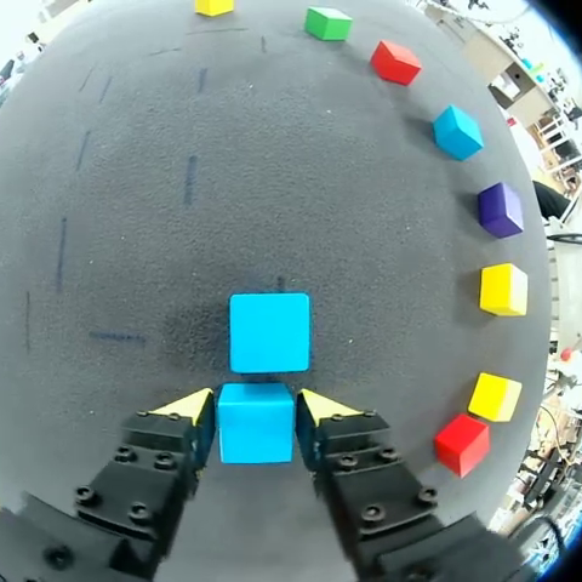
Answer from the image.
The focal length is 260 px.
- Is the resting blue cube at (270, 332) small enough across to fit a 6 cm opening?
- yep
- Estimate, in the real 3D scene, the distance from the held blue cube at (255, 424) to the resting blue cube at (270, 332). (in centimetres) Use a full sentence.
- The real-world distance between the held blue cube at (255, 424) and the resting blue cube at (270, 332) is approximately 3.7 cm.
